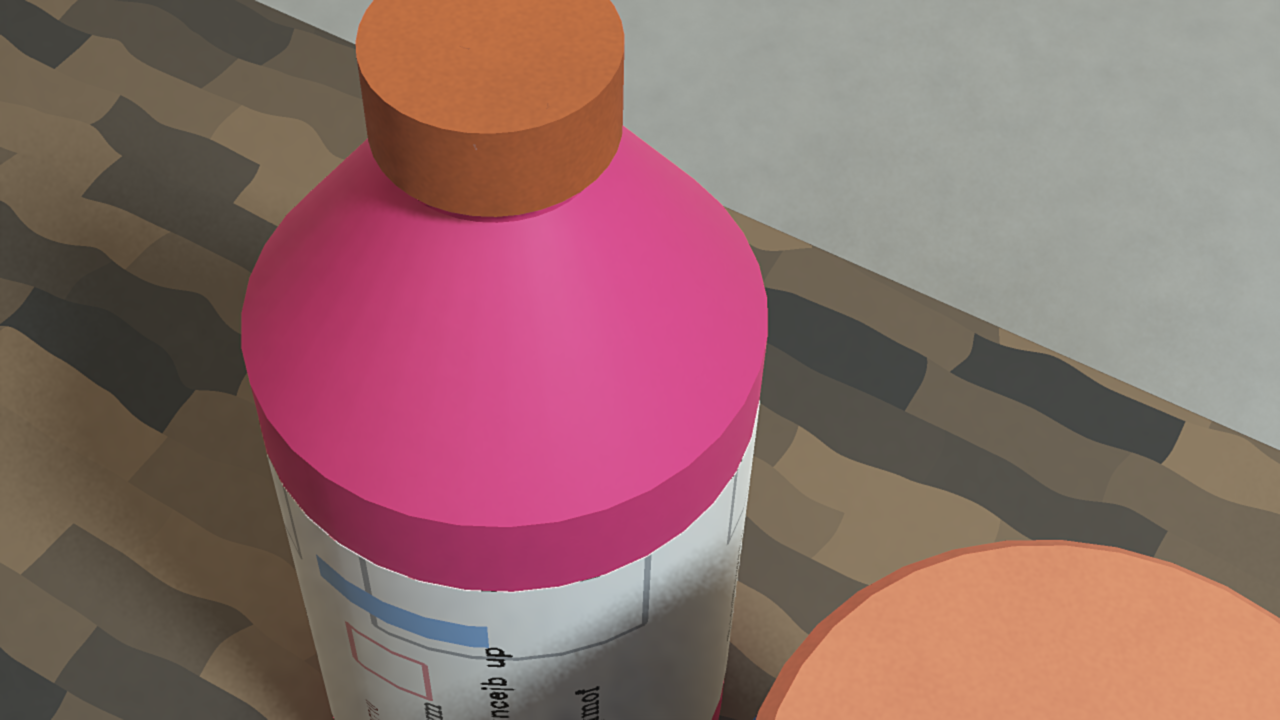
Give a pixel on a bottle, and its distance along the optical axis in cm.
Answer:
(509, 383), 20.7 cm

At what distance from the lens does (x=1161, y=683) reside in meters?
0.185

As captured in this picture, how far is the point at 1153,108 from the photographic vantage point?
1.713 metres

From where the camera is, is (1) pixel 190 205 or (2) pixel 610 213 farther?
(1) pixel 190 205

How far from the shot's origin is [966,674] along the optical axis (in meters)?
0.185

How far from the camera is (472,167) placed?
0.630ft

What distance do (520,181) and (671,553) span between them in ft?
0.201

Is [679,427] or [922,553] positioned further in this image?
[922,553]

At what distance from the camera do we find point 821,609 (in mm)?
328

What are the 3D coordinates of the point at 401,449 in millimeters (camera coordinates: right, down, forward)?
(-29, 11, 211)

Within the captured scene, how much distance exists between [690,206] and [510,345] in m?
0.034

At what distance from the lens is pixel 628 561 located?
22.7 cm

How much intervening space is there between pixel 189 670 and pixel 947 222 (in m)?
1.358

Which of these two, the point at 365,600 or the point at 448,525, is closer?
the point at 448,525

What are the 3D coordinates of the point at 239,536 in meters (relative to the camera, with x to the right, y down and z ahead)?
(-0.076, 0.034, 0.335)

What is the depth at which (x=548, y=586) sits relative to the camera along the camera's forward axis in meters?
0.224

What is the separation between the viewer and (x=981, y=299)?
1.557 m

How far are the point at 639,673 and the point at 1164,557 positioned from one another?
13.1 centimetres
